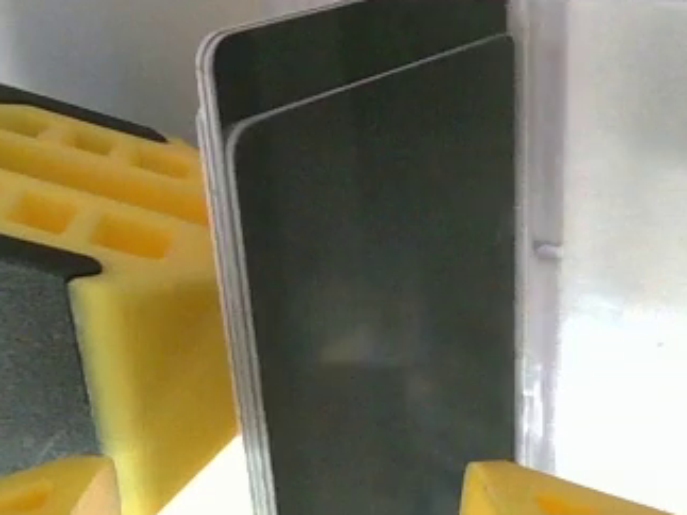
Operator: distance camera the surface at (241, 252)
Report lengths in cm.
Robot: 8.8 centimeters
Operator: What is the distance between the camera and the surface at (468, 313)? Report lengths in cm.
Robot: 12.4 centimeters
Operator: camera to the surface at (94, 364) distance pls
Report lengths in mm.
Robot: 94 millimeters
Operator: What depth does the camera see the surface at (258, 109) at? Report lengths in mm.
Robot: 86 millimeters
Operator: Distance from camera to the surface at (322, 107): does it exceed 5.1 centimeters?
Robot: yes
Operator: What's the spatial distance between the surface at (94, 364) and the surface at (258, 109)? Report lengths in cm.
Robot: 3.4 centimeters
